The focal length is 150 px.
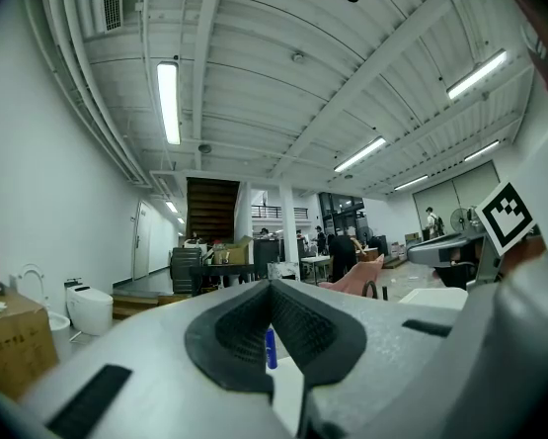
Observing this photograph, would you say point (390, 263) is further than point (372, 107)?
Yes

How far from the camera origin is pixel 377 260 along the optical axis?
4.931ft

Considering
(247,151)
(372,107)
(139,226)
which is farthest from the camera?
(139,226)

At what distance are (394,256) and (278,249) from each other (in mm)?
5191

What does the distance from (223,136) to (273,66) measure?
1386 mm

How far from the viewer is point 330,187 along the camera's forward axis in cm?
443.3

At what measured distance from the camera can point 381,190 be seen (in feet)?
16.906

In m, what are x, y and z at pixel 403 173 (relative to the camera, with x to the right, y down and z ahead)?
(4.239, -1.389, 3.856)

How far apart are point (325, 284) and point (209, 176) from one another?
9.511ft

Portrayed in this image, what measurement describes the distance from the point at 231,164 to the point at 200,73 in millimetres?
2116

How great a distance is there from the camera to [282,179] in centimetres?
365.3

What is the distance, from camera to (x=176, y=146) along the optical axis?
2.187 meters

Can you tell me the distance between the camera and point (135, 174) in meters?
2.173

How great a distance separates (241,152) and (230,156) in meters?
0.269

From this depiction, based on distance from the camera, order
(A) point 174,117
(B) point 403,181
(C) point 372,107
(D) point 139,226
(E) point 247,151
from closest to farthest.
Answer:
(A) point 174,117 → (C) point 372,107 → (E) point 247,151 → (D) point 139,226 → (B) point 403,181

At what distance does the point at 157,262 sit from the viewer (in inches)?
172.20

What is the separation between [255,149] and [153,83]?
1.763 metres

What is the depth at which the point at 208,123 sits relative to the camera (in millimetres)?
1848

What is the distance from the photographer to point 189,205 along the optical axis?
11.625ft

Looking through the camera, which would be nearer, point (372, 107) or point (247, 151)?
point (372, 107)

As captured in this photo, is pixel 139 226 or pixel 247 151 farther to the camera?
pixel 139 226

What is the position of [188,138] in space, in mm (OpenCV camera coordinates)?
(-1328, -1229, 1889)

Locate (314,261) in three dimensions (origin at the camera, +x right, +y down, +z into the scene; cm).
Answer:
(92.1, 96.3, 331.5)
